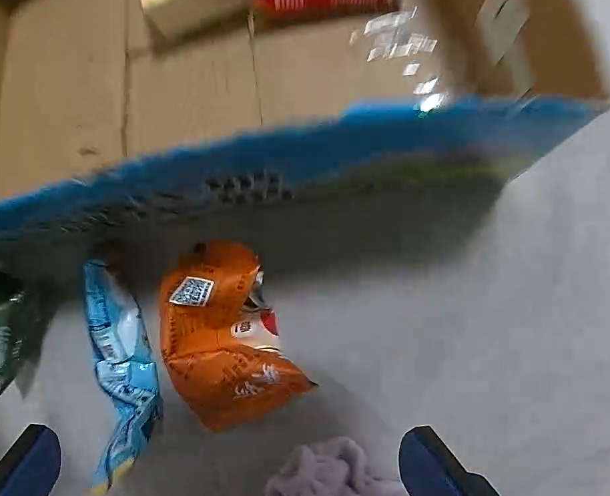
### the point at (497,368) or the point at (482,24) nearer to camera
Looks like the point at (482,24).

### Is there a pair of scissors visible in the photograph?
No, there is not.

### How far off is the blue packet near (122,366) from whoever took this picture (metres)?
Around 0.186 m.

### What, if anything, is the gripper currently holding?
The gripper is not holding anything.

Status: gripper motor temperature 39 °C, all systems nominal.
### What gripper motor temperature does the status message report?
The reported gripper motor temperature is 39 °C.

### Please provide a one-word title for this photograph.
Packaging

